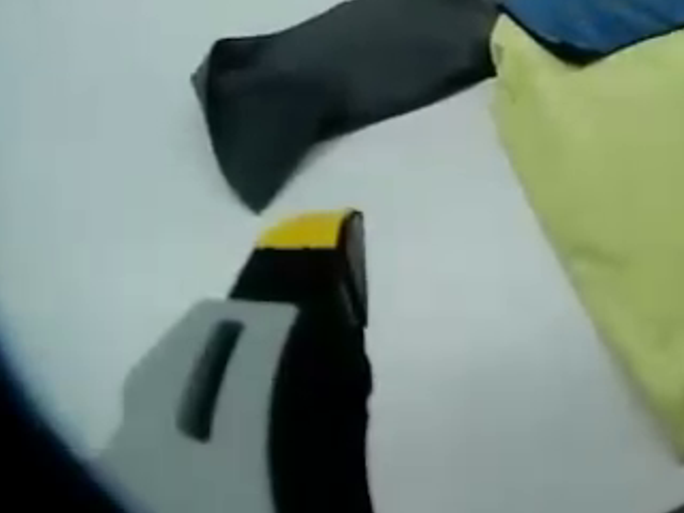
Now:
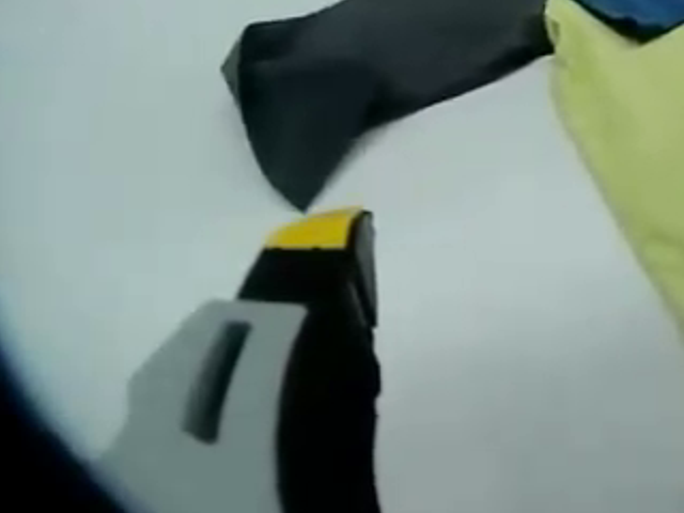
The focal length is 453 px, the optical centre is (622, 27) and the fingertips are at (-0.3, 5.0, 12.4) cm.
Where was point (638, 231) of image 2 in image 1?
[567, 248]
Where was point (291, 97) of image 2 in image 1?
[253, 108]
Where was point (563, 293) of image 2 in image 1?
[493, 303]
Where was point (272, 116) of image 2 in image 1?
[235, 125]
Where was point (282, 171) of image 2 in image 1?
[242, 178]
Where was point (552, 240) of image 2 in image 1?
[485, 252]
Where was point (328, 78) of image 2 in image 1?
[287, 91]
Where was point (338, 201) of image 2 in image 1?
[291, 207]
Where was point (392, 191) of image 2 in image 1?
[350, 200]
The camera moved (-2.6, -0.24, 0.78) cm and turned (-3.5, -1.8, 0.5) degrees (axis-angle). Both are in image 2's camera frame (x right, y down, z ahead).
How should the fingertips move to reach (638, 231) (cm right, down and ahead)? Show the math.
In image 1: (567, 248)
Lens distortion: too large to triangulate
Estimated depth ≈ 18.7 cm
Right of the camera ≈ 0.7 cm
Down from the camera ≈ 9.1 cm
Offset = (right, down, depth) - fingertips = (0.7, 9.1, 18.7) - (-0.3, 5.0, 12.4) = (1.0, 4.1, 6.3) cm
Is that point where the fingertips would close? no
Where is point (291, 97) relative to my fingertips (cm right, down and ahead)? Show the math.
In image 1: (253, 108)
Lens distortion: too large to triangulate
Estimated depth ≈ 19.9 cm
Right of the camera ≈ -18.3 cm
Down from the camera ≈ 3.8 cm
Offset = (right, down, depth) - fingertips = (-18.3, 3.8, 19.9) - (-0.3, 5.0, 12.4) = (-18.0, -1.2, 7.5) cm
Is that point where the fingertips would close? no
